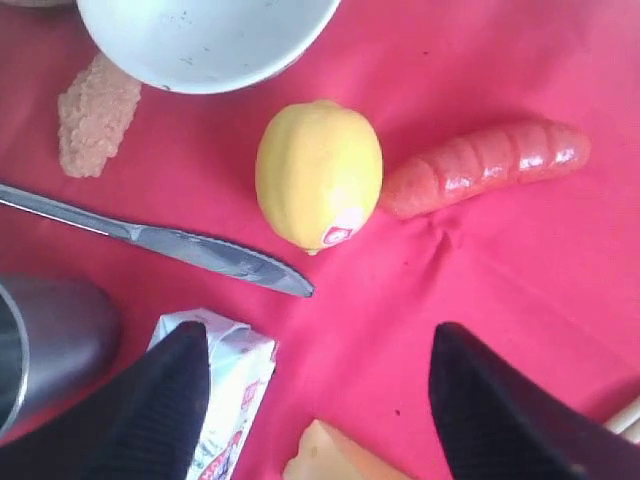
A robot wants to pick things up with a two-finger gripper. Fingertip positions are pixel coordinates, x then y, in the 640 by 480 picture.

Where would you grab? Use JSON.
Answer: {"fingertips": [[256, 243], [391, 113]]}

